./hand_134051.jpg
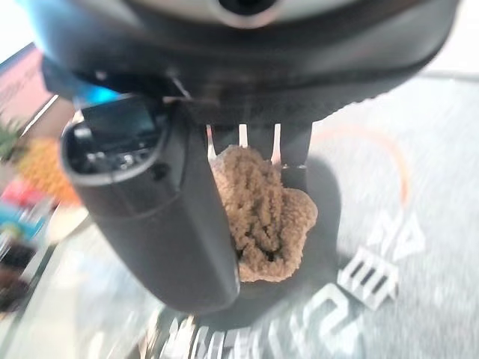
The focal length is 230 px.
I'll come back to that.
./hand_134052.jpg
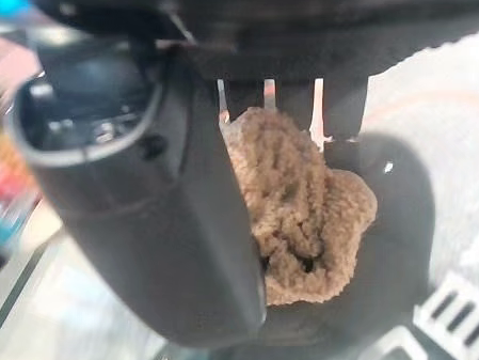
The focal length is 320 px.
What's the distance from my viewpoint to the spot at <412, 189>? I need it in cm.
13.9 cm

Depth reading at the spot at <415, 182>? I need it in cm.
14.0 cm

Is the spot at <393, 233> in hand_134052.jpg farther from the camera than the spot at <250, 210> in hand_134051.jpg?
yep

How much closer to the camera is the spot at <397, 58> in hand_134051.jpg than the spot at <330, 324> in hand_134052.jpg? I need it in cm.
8.2 cm

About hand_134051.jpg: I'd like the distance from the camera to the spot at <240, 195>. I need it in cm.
9.4 cm

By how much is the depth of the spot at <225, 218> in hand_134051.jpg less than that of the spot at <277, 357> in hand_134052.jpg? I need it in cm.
6.1 cm

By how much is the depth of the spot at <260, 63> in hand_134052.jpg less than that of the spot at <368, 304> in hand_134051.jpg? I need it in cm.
6.0 cm

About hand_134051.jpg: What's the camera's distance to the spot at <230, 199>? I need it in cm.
9.3 cm

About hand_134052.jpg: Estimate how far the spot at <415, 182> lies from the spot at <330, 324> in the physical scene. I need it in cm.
7.2 cm

